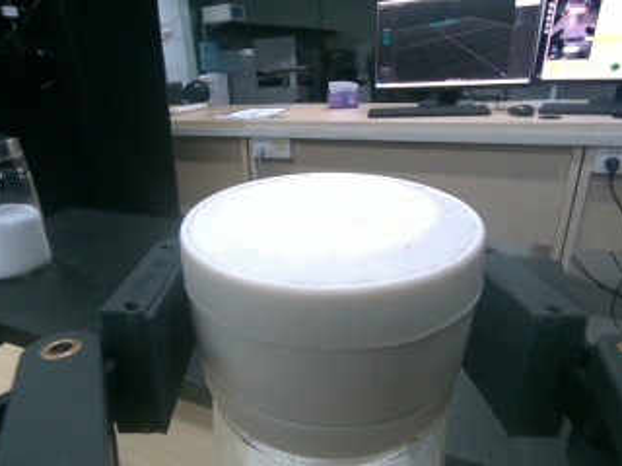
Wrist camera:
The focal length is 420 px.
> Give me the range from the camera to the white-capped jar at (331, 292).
around 6.0 centimetres
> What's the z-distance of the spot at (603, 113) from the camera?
around 130.9 centimetres
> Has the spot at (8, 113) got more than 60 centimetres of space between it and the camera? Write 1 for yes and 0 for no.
1
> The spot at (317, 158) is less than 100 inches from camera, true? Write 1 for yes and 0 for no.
1
